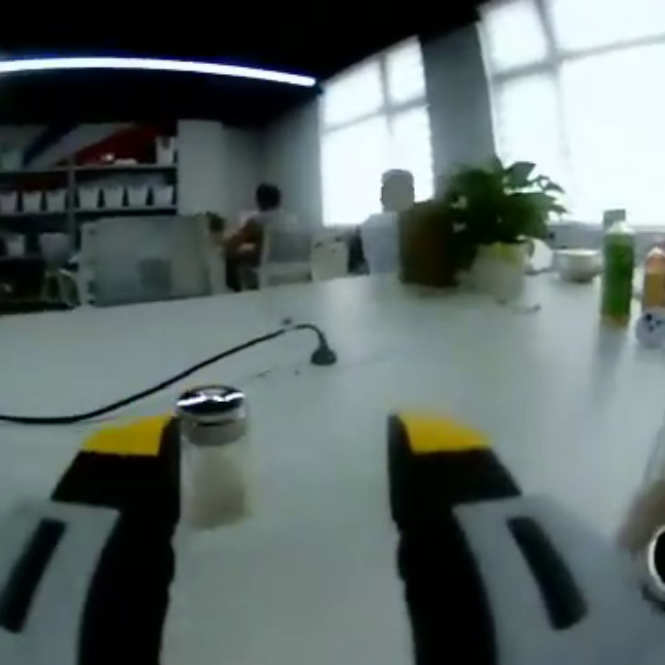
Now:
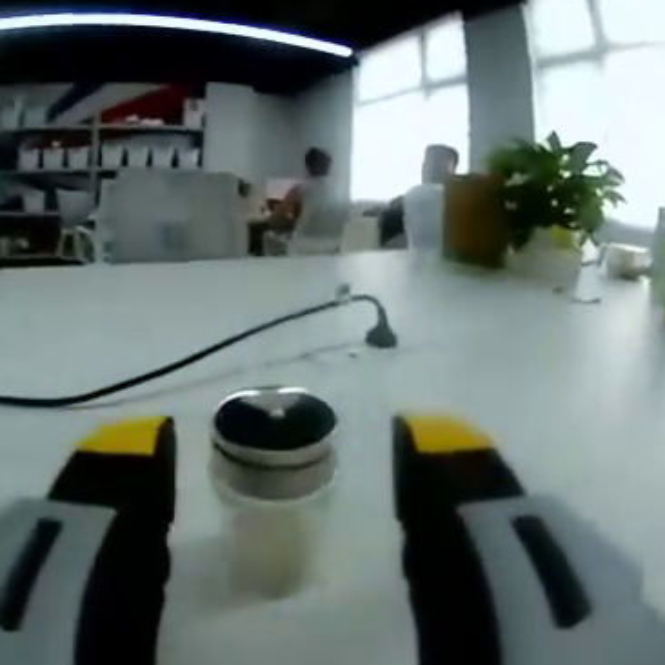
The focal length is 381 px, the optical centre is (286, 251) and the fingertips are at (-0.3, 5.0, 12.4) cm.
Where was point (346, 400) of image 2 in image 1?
[310, 408]
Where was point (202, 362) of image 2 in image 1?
[182, 382]
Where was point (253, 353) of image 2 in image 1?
[224, 372]
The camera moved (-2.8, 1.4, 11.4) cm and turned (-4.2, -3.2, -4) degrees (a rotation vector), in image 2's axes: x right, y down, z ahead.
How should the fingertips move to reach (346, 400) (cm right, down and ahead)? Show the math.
In image 1: (310, 408)
Lens distortion: too large to triangulate
Estimated depth ≈ 28.8 cm
Right of the camera ≈ 4.9 cm
Down from the camera ≈ 12.1 cm
Offset = (right, down, depth) - fingertips = (4.9, 12.1, 28.8) - (-0.3, 5.0, 12.4) = (5.2, 7.1, 16.4) cm
Between the fingers? no
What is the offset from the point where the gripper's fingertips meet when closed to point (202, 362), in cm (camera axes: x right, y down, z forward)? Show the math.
In image 1: (182, 382)
Lens distortion: too large to triangulate
Estimated depth ≈ 35.2 cm
Right of the camera ≈ -8.1 cm
Down from the camera ≈ 10.8 cm
Offset = (right, down, depth) - fingertips = (-8.1, 10.8, 35.2) - (-0.3, 5.0, 12.4) = (-7.8, 5.8, 22.8) cm
Between the fingers? no
